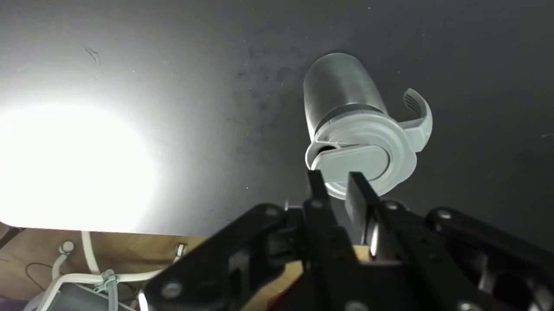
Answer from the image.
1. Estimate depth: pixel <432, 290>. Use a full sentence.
The depth of pixel <432, 290> is 77 mm.
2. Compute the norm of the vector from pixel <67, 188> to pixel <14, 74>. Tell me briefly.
Straight-line distance, pixel <67, 188> to pixel <14, 74>: 224 mm.
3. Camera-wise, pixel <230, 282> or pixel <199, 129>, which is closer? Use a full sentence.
Between pixel <230, 282> and pixel <199, 129>, the one that comes first in depth is pixel <230, 282>.
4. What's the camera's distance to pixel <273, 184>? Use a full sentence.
The image puts pixel <273, 184> at a depth of 590 mm.
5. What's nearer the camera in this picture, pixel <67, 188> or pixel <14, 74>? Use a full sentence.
The nearer to the camera, of pixel <67, 188> and pixel <14, 74>, is pixel <14, 74>.
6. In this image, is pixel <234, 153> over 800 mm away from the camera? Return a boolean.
false
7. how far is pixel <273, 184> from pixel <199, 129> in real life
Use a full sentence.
The distance from pixel <199, 129> to pixel <273, 184> is 166 mm.
